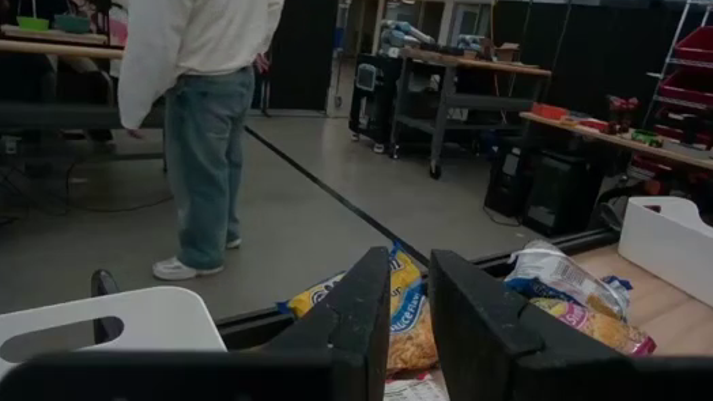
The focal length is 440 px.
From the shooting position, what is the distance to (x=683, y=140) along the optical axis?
270.6 centimetres

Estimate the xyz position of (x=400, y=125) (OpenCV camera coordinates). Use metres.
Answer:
(0.426, -0.717, 4.200)

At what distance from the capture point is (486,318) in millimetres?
68

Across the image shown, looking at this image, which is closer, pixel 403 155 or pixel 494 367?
pixel 494 367

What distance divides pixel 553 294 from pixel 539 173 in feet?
9.034

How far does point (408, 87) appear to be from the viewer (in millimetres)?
4100

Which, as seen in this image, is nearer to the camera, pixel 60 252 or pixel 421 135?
pixel 60 252

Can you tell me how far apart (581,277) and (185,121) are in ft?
4.531

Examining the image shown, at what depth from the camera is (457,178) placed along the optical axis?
3880 millimetres

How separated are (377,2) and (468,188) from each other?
2731 mm

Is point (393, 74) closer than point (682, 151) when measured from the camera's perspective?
No

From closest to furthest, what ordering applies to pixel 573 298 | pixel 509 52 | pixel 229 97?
pixel 573 298 → pixel 229 97 → pixel 509 52

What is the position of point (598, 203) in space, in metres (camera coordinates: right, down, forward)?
(1.673, 0.019, 2.976)

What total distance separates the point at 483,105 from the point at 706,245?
3.492 meters

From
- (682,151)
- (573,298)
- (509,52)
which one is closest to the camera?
(573,298)

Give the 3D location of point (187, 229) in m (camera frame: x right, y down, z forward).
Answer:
(-0.657, 0.110, 1.738)

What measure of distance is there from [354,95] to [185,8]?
343.1cm

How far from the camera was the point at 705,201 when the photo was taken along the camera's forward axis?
2426 millimetres

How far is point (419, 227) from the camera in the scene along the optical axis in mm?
2788

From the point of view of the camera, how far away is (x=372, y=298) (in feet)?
0.250

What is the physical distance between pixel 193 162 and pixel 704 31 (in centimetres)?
386.7

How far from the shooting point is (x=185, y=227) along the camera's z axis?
1738 mm

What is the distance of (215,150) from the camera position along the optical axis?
1592mm
